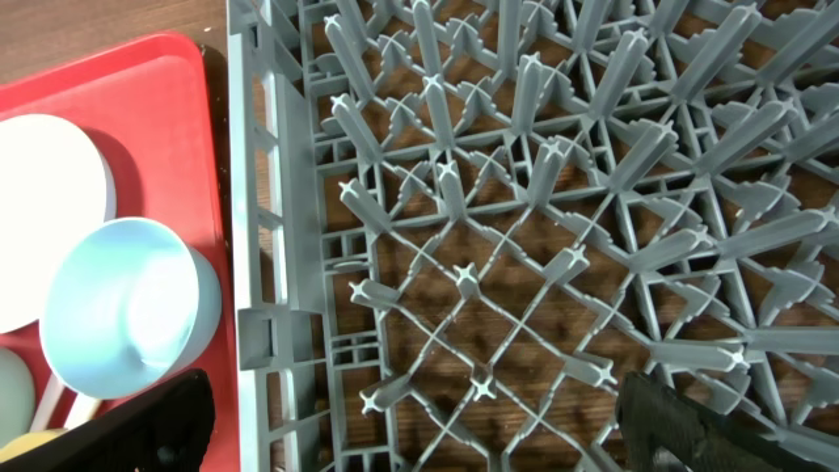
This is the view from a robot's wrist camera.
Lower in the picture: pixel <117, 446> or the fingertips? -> pixel <117, 446>
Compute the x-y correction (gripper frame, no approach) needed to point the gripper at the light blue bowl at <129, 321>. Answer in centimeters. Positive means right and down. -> [-21.8, 12.1]
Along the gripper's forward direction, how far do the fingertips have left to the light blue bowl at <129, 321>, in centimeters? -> 18.9
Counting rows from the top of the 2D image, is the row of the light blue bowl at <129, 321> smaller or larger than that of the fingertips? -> smaller
